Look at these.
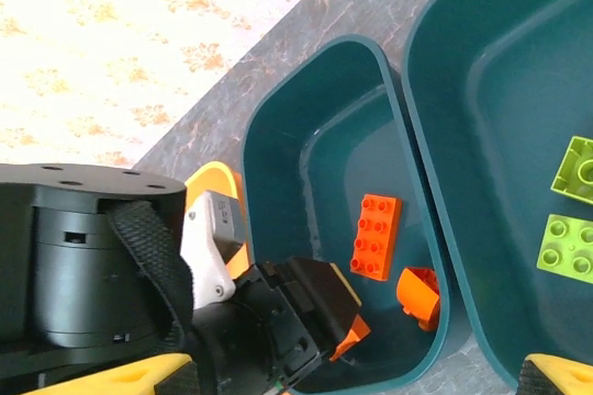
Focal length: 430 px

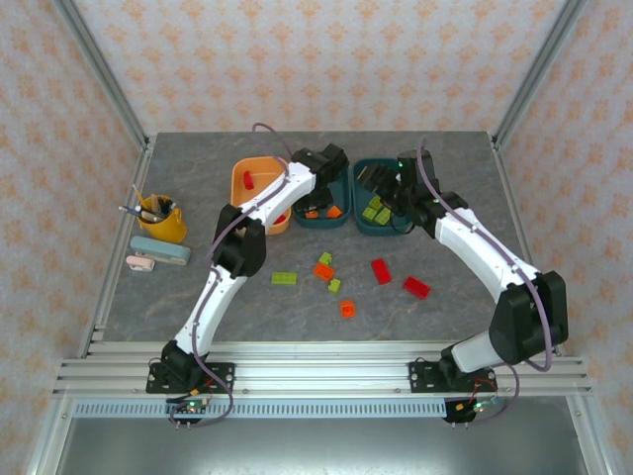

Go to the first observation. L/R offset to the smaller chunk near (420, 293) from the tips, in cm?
4.1 right
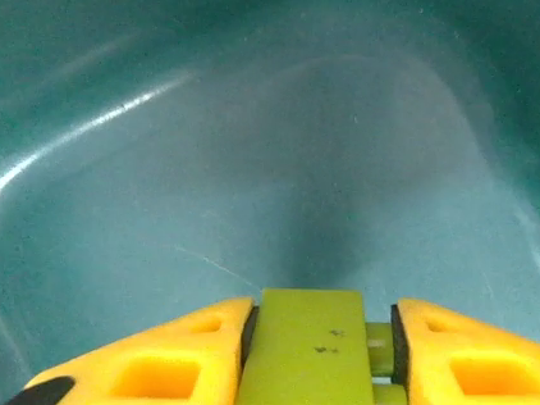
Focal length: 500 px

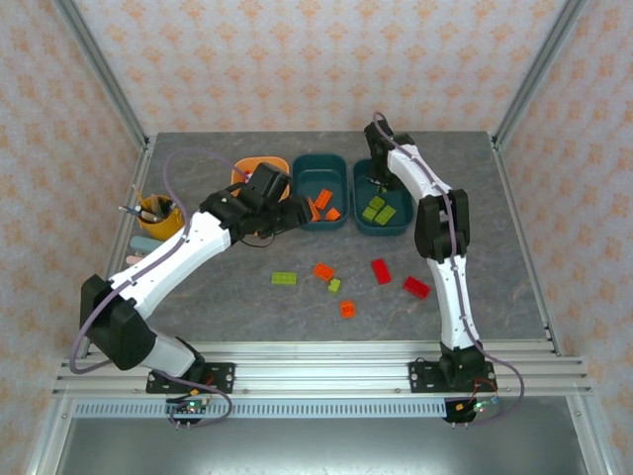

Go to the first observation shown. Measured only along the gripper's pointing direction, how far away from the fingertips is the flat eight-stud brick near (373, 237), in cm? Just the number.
22.3
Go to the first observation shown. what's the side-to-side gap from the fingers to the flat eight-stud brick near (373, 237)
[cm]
1.3 right
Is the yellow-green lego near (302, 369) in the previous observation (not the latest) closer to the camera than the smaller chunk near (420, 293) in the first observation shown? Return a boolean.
true
